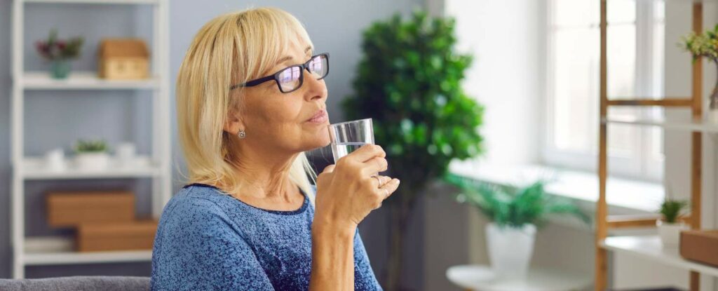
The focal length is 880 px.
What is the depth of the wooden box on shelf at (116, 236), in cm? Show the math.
Edges: (76, 235), (155, 233)
True size ≈ 31.6 cm
Size in the image = √((155 - 76)² + (235 - 233)²) = 79 px
Distance = focal length · true size / size in the image = 880 · 31.6 / 79 = 352.0 cm
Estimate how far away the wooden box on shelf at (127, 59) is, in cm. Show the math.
Edges: (98, 59), (149, 59)
True size ≈ 21.0 cm
Size in the image = 149 - 98 = 51 px
Distance = focal length · true size / size in the image = 880 · 21.0 / 51 = 362.4 cm
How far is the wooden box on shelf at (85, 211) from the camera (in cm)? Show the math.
Edges: (46, 210), (135, 206)
True size ≈ 36.0 cm
Size in the image = √((135 - 46)² + (210 - 206)²) = 89 px
Distance = focal length · true size / size in the image = 880 · 36.0 / 89 = 356.0 cm
